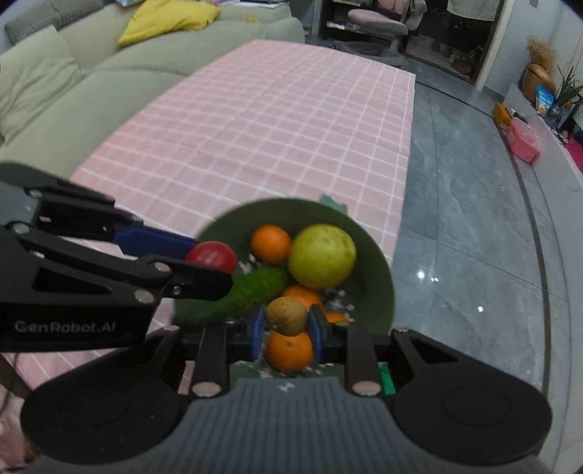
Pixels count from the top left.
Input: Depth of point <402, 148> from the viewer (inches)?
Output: About 18.4 in.
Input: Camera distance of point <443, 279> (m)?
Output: About 0.787 m.
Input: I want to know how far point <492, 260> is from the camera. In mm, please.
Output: About 827 mm.
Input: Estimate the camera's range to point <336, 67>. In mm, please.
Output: About 673 mm.
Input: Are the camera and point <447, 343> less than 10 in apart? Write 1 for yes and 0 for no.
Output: 0
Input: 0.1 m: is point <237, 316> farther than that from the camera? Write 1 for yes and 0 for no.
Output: 1
